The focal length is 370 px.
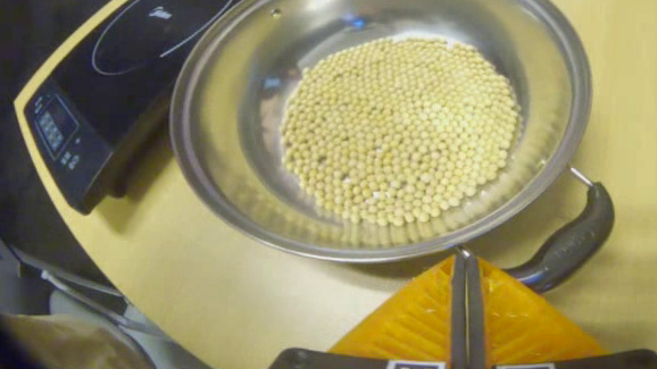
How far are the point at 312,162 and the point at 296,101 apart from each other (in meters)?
0.062

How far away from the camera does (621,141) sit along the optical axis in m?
0.205

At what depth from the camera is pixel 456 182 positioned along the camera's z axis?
21.5 centimetres

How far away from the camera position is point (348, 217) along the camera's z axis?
0.226m

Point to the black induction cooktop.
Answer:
(138, 35)

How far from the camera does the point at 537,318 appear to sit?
3.79 inches

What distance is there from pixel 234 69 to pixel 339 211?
0.145 m

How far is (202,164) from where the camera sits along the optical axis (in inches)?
8.79

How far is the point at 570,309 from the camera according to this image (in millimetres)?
170

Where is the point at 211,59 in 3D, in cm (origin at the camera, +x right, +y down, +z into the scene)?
(-9.5, -9.7, 25.5)

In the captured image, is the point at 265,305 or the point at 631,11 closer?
the point at 265,305

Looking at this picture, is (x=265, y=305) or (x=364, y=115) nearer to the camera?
(x=265, y=305)

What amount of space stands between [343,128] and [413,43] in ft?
0.335

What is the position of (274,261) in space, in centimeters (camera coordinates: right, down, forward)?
(-3.8, 5.7, 23.6)

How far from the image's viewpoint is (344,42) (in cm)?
28.8

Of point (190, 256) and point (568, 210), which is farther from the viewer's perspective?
point (190, 256)

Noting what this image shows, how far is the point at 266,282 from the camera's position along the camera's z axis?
0.231 meters

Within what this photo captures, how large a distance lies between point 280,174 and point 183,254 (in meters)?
0.104

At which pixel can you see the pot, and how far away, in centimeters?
(382, 98), 26.0 centimeters
